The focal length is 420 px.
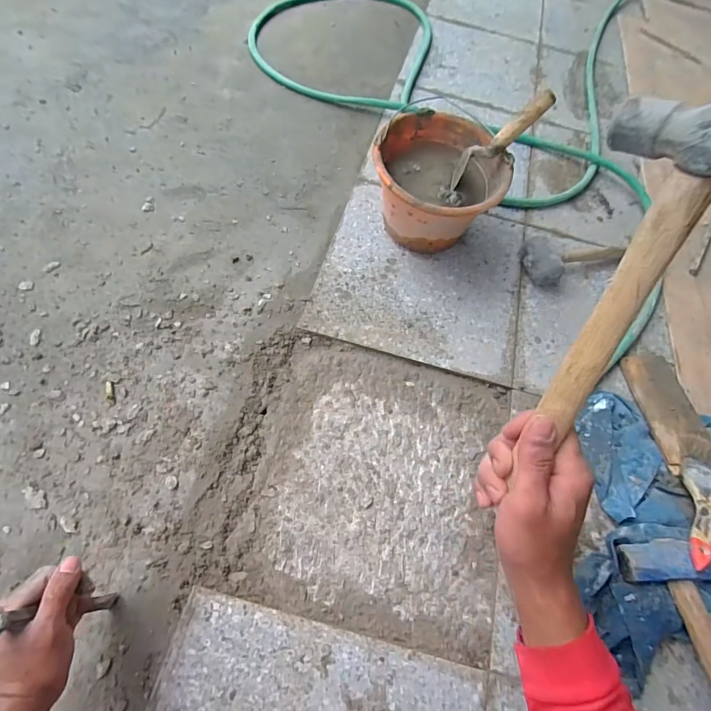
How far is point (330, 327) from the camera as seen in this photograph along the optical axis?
724mm

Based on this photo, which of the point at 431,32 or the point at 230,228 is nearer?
the point at 230,228

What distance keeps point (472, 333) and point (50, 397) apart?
69.1 cm

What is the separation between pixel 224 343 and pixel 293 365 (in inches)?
4.73

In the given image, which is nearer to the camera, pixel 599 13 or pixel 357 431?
pixel 357 431

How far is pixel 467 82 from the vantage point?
3.665 ft

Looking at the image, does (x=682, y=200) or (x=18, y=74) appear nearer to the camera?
(x=682, y=200)

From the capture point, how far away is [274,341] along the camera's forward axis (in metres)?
0.708

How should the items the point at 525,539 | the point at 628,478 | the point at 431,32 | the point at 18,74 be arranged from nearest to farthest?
the point at 525,539 < the point at 628,478 < the point at 18,74 < the point at 431,32

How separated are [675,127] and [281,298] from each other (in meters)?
0.597

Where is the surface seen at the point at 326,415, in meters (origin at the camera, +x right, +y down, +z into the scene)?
(-0.046, 0.095, 0.661)

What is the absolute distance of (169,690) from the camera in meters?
0.479

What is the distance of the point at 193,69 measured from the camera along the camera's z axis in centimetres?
106.8

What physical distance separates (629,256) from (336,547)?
0.494 m

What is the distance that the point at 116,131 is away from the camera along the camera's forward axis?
93.1 centimetres

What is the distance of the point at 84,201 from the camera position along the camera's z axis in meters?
0.831

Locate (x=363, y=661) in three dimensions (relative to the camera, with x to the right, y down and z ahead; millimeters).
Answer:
(9, 374, 511)

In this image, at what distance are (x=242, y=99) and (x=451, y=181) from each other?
0.597m

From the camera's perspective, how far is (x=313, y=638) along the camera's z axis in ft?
1.698

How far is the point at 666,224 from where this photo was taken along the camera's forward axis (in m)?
0.248

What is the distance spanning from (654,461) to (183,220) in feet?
3.008

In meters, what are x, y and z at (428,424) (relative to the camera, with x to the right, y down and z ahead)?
(0.118, 0.111, 0.673)

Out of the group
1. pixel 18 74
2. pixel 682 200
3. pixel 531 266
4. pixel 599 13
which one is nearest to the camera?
pixel 682 200
